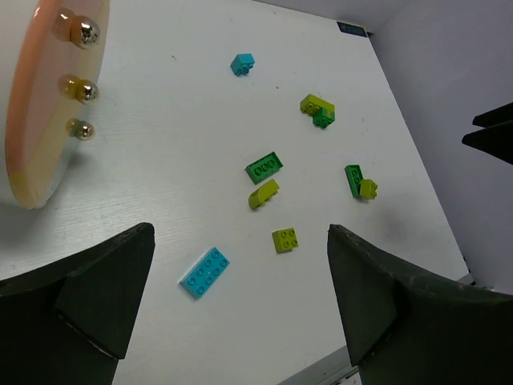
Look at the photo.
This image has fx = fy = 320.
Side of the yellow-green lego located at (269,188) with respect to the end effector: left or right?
Right.

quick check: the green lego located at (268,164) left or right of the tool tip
Right.

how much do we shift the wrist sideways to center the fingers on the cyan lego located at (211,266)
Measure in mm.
Left by 48 mm.

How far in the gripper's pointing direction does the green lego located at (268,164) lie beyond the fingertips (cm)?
About 29.8 cm.

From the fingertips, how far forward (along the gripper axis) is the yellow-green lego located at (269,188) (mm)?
About 240 mm.

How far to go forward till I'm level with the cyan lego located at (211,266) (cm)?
About 11.2 cm.

